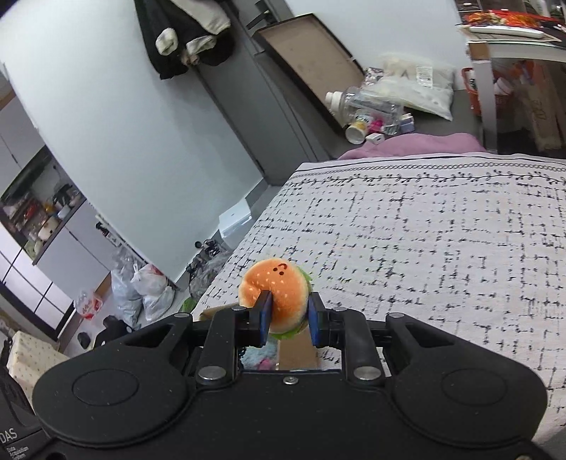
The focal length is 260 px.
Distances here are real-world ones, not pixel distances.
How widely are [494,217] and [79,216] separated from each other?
2628 millimetres

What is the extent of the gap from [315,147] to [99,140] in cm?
113.5

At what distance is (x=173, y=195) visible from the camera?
133.5 centimetres

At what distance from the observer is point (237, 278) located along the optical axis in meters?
0.52

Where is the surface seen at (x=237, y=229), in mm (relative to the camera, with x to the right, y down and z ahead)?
(-278, -24, 1359)

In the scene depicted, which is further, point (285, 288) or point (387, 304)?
point (387, 304)

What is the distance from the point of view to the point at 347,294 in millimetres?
376

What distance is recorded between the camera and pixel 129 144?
112.2cm

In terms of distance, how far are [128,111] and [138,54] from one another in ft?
1.13

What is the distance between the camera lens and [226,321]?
84 millimetres

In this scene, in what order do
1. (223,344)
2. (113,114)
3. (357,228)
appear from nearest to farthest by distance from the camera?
(223,344) < (357,228) < (113,114)

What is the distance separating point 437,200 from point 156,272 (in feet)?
4.54

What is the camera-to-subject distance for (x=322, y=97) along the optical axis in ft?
2.29

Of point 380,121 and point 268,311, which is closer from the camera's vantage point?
point 268,311

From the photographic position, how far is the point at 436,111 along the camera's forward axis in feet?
2.00

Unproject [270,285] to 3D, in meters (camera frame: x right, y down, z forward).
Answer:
(-0.011, 0.027, 0.137)

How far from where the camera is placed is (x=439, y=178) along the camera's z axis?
0.42 meters

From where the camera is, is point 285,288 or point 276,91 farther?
point 276,91

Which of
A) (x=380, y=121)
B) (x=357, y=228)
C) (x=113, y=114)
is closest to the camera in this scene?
(x=357, y=228)

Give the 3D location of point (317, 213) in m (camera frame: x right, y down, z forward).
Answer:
(0.054, -0.041, 0.530)

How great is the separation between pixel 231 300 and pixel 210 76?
1338mm

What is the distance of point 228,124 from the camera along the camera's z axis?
1.52 meters

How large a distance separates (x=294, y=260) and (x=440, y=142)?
42.5 cm
